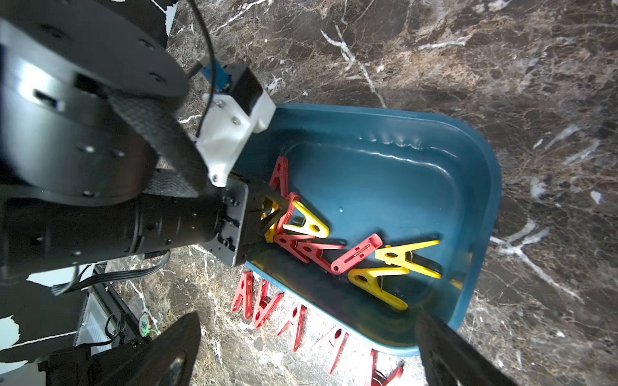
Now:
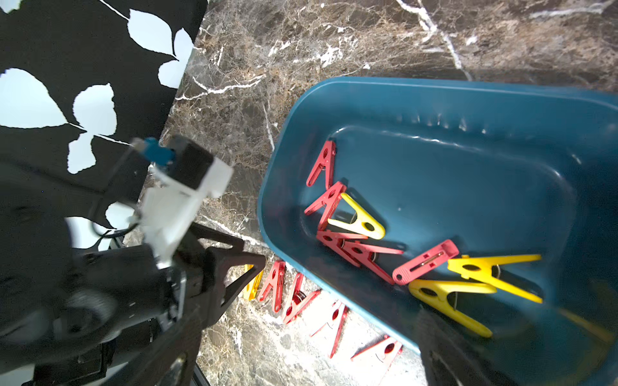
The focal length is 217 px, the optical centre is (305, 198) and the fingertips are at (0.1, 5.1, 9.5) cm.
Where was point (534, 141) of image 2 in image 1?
[427, 150]
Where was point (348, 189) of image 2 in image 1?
[299, 198]
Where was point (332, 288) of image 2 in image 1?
[290, 290]
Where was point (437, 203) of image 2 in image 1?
[367, 203]
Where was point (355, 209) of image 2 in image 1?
[304, 214]
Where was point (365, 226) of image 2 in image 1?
[313, 228]
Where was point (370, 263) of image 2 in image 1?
[318, 258]
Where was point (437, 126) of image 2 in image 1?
[361, 140]
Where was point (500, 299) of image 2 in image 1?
[412, 277]
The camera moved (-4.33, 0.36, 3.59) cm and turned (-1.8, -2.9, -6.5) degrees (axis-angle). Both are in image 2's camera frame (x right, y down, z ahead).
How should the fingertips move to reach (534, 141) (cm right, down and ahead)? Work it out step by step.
Same point in image 1: (427, 150)
Lens distortion: small
Corrected for the turn = (427, 150) rotated by (1.8, 2.9, 6.5) degrees = (448, 157)
Shift in x = 448 - 534 = -86 px
Pixels from centre = 448 - 305 = 143 px
Depth = (focal length × move right - pixels from centre × move ahead) / shift = (217 × (-4.33) - 143 × 3.59) / (-86) = (-939.61 - 513.37) / (-86) = -1452.98 / (-86) = 16.9 cm
Right of the camera ≈ 17.9 cm
Down from the camera ≈ -4.1 cm
From the fingertips = (right, down, depth) - fingertips = (17.9, -4.1, 16.9) - (0.1, 5.1, 9.5) = (17.8, -9.2, 7.4) cm
Is that point where the fingertips would close? no
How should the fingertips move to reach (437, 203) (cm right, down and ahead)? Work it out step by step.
Same point in image 1: (367, 203)
Lens distortion: small
Corrected for the turn = (367, 203) rotated by (1.8, 2.9, 6.5) degrees = (378, 204)
Shift in x = 378 - 437 = -59 px
Pixels from centre = 378 - 305 = 73 px
Depth = (focal length × move right - pixels from centre × move ahead) / shift = (217 × (-4.33) - 73 × 3.59) / (-59) = (-939.61 - 262.07) / (-59) = -1201.68 / (-59) = 20.4 cm
Right of the camera = (x - centre x) × depth / focal length = (437 - 305) × 20.4 / 217 = 12.4 cm
Down from the camera = (y - centre y) × depth / focal length = (203 - 198) × 20.4 / 217 = 0.5 cm
From the fingertips = (right, down, depth) - fingertips = (12.4, 0.5, 20.4) - (0.1, 5.1, 9.5) = (12.3, -4.6, 10.9) cm
Is that point where the fingertips would close? no
